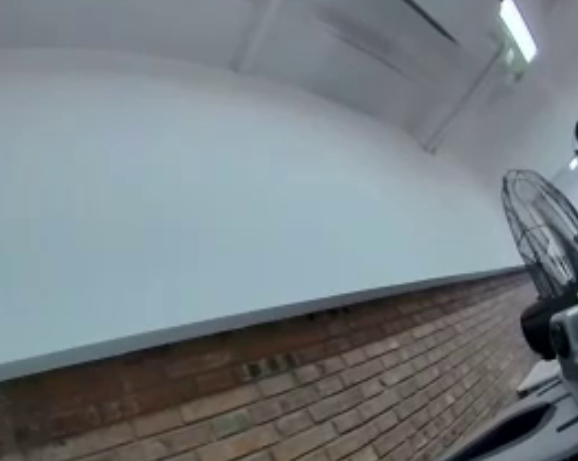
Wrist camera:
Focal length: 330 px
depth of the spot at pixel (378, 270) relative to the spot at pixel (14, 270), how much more about 0.80 meters
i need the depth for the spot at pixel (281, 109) about 2.14 meters
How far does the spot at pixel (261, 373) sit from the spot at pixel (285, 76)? about 2.36 meters
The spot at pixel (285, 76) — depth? about 2.66 meters
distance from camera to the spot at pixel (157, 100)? about 1.45 meters
